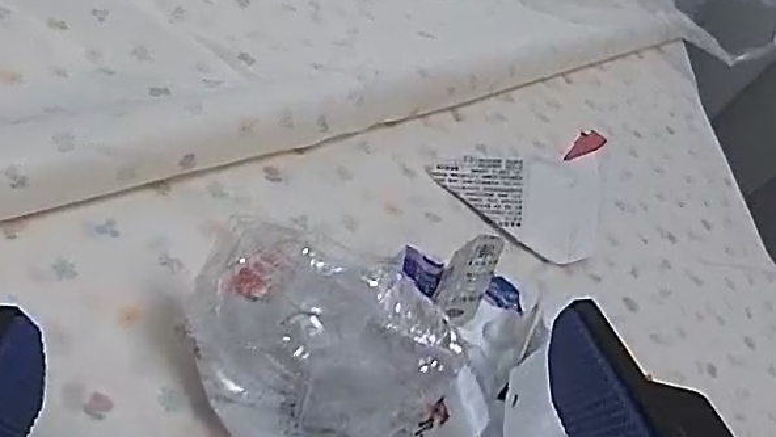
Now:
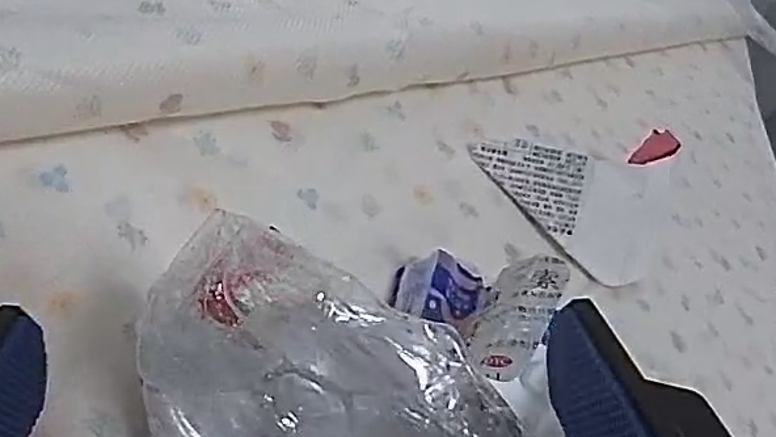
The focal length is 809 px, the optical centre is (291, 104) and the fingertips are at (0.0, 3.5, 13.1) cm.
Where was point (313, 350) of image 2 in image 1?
[313, 294]
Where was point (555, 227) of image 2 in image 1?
[506, 222]
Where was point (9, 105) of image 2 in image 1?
[72, 176]
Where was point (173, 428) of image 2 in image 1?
[222, 385]
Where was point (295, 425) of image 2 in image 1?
[308, 356]
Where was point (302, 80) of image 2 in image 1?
[284, 132]
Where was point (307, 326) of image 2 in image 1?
[307, 278]
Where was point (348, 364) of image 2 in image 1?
[336, 299]
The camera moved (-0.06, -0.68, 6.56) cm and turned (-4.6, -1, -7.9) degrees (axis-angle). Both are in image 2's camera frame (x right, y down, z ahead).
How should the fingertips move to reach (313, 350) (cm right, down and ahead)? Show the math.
Match in image 1: (313, 294)
Lens distortion: small
Without the rotation = (313, 294) rotated by (4.6, 1, 7.9) degrees = (305, 229)
Disparity in y = 229 - 350 = -121 px
Pixels from centre = 229 - 104 = 125 px
Depth = (focal length * move down - pixels from centre * move ahead) / disparity = (809 * (-0.68) - 125 * 6.56) / (-121) = (-550.12 - 820) / (-121) = -1370.12 / (-121) = 11.3 cm
Right of the camera = (x - centre x) * depth / focal length = (313 - 291) * 11.3 / 809 = 0.3 cm
Down from the camera = (y - centre y) * depth / focal length = (350 - 104) * 11.3 / 809 = 3.4 cm
Offset = (right, down, depth) - fingertips = (0.3, 3.4, 11.3) - (0.0, 3.5, 13.1) = (0.3, -0.1, -1.8) cm
Is that point where the fingertips would close? yes
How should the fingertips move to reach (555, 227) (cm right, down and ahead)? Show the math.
Match in image 1: (506, 222)
Lens distortion: too large to triangulate
Estimated depth ~ 26.7 cm
Right of the camera ~ 9.1 cm
Down from the camera ~ 4.2 cm
Offset = (right, down, depth) - fingertips = (9.1, 4.2, 26.7) - (0.0, 3.5, 13.1) = (9.1, 0.7, 13.6) cm
Is that point where the fingertips would close? no
